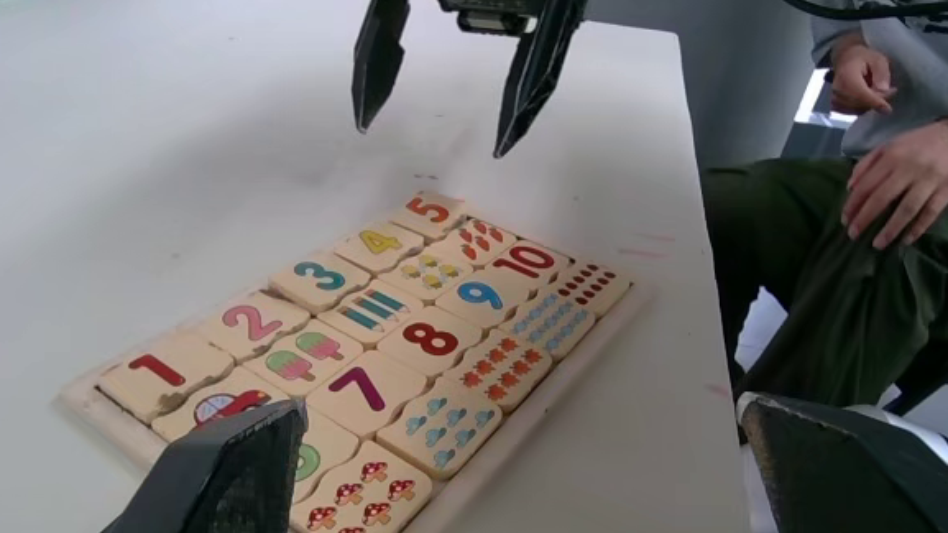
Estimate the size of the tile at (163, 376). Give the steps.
True span ~ 3.6 cm
Edges: (118, 403), (213, 347)
Apparent span = sqrt((213 - 118)**2 + (403 - 347)**2) = 110 px
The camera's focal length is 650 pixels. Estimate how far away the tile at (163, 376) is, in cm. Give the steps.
Depth = focal length * true span / apparent span = 650 * 3.6 / 110 = 21.3 cm
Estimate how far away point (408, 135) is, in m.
0.403
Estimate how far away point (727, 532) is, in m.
0.197
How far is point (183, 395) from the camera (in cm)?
20.9
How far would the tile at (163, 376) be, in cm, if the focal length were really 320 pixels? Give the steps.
Depth = focal length * true span / apparent span = 320 * 3.6 / 110 = 10.5 cm
